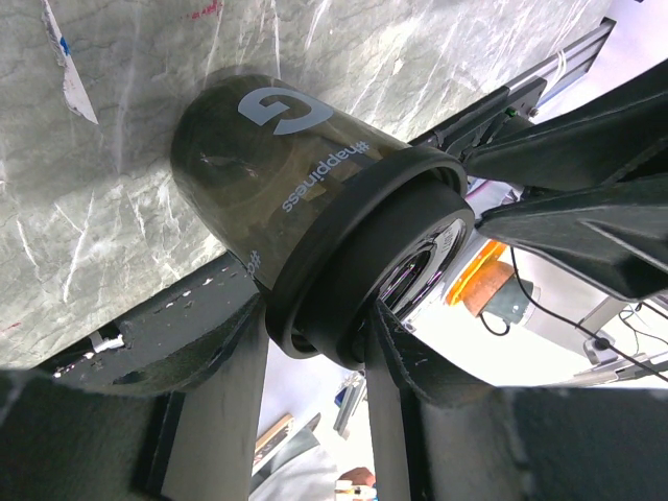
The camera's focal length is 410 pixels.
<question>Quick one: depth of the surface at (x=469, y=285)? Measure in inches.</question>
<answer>31.3</answer>
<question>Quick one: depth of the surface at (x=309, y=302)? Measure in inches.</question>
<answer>4.8</answer>
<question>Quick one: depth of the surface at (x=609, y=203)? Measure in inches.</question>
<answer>5.4</answer>
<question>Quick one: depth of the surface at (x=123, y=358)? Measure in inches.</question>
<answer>9.0</answer>
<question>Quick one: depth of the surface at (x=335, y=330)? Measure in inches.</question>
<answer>4.7</answer>
